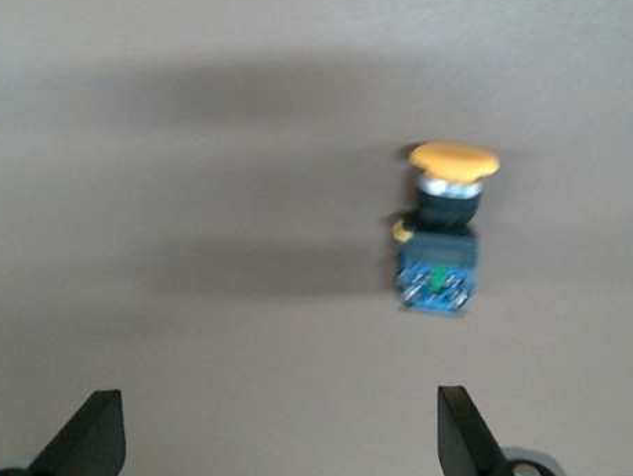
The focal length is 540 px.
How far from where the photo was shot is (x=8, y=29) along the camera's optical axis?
26.0 cm

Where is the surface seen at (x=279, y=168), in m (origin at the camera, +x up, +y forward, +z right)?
(0.036, 0.276, -0.019)

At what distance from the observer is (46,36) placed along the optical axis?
0.260m

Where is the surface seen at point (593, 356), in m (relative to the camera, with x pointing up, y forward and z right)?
(-0.065, 0.301, 0.154)

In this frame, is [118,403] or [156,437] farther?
[156,437]

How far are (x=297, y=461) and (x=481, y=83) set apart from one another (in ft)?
0.797

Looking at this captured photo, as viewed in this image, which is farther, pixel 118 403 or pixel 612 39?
pixel 612 39

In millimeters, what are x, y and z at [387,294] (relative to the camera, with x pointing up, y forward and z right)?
(-30, 296, 39)

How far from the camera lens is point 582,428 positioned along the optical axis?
0.316m

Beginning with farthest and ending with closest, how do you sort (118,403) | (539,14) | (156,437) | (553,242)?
(156,437) > (553,242) > (539,14) > (118,403)

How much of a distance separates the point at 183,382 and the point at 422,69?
8.71 inches

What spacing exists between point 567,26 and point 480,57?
0.138 ft

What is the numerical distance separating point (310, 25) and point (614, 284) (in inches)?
8.23

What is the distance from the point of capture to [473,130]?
0.869ft

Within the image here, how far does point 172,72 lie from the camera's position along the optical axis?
263 mm

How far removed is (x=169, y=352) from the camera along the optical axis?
31.5cm

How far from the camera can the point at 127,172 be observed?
0.281 meters

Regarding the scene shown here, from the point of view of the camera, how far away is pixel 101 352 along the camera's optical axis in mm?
317

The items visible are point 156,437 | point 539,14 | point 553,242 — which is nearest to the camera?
point 539,14

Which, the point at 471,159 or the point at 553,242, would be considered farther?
the point at 553,242

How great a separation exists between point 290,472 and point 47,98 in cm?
25.7

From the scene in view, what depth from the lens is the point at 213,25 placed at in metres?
0.254

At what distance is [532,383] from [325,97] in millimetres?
198
